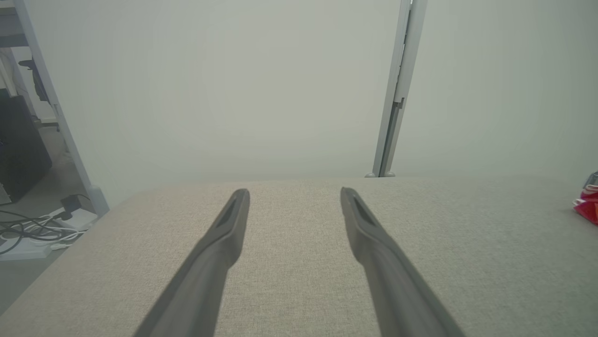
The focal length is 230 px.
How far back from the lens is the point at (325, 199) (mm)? 434 millimeters
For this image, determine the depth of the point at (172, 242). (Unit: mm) 332 millimeters
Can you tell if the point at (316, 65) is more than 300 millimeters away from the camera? Yes
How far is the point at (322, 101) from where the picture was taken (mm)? 722 millimeters
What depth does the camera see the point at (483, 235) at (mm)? 339 millimeters
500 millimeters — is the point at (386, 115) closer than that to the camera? No
